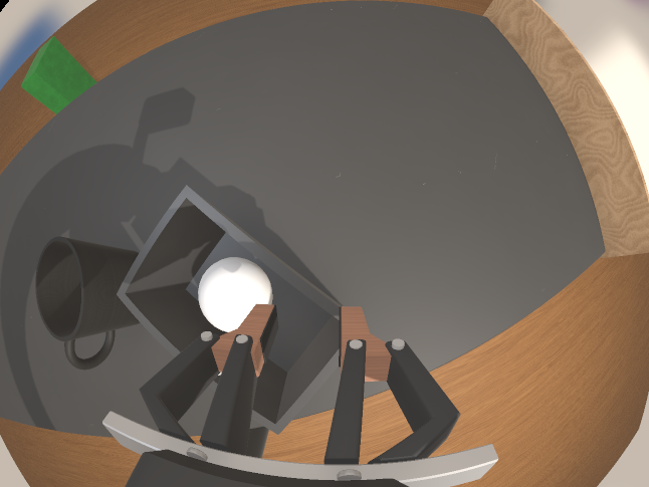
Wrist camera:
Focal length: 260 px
Question: What distance is the mug seen at (x=95, y=293) from the camera at?
Answer: 125 millimetres

Question: Q: distance between the bin seen at (x=182, y=320) and point (x=439, y=61)?
Answer: 409 millimetres

Question: What's the distance from my viewpoint to point (x=168, y=423)?
Answer: 47 millimetres

Question: From this vantage point, how far off is the ball seen at (x=232, y=291)?
Answer: 155 millimetres

Question: Can you tell how far point (x=569, y=230) is from the camera?
Answer: 243 millimetres

